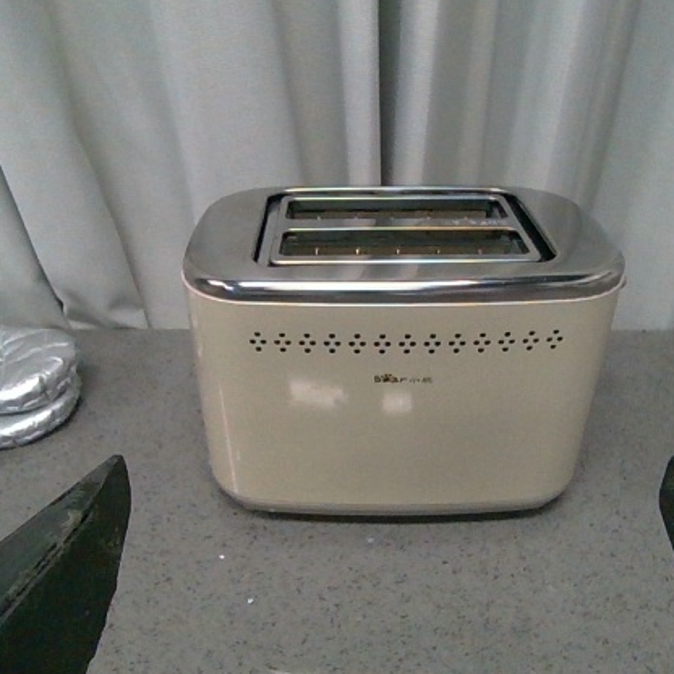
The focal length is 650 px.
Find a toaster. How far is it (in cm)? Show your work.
Position in the image: (399, 341)
Edges: (195, 350), (603, 350)
Apparent span = 603 − 195 = 408 px
Real span ≈ 23.0 cm
Distance from the camera = focal length × real span ÷ apparent span = 650 × 23.0 ÷ 408 = 36.6 cm
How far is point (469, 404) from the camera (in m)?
0.366
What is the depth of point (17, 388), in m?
0.492
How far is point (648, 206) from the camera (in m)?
0.590
